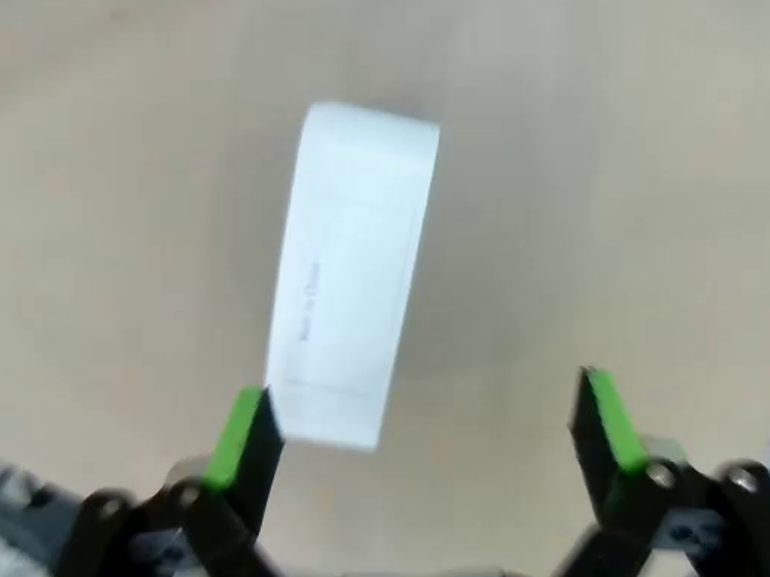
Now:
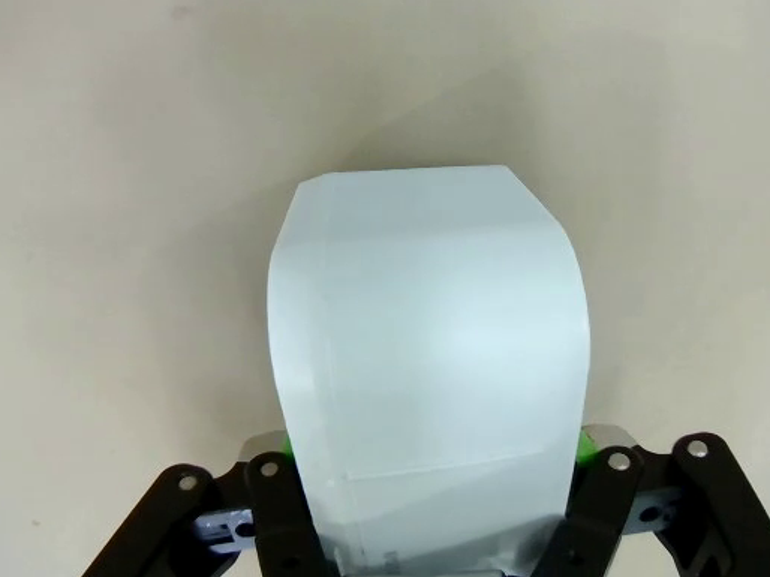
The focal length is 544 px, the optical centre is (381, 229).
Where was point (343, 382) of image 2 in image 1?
[317, 149]
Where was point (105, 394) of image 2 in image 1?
[163, 229]
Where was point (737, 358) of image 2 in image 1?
[589, 316]
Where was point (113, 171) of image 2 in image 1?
[222, 88]
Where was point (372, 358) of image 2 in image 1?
[331, 141]
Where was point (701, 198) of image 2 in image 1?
[559, 182]
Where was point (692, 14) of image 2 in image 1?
[563, 68]
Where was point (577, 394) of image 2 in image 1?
[417, 187]
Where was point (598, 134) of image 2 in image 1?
[492, 126]
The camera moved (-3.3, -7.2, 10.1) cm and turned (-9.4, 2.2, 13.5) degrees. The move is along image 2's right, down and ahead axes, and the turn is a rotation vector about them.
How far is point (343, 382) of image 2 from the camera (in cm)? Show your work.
Match in image 1: (317, 149)
Lens distortion: small
With the camera's turn undone = (317, 149) rotated by (9.4, -2.2, -13.5) degrees = (265, 76)
Shift in y = 76 - 382 = -306 px
Pixels from centre = 76 - 229 = -153 px
Depth = (focal length * move down - pixels from centre * move ahead) / shift = (544 * (-7.2) - (-153) * 10.1) / (-306) = (-3916.8 - (-1545.3)) / (-306) = -2371.5 / (-306) = 7.8 cm
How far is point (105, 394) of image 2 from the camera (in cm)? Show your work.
Match in image 1: (163, 229)
Lens distortion: too large to triangulate
Depth by eye ≈ 16.3 cm
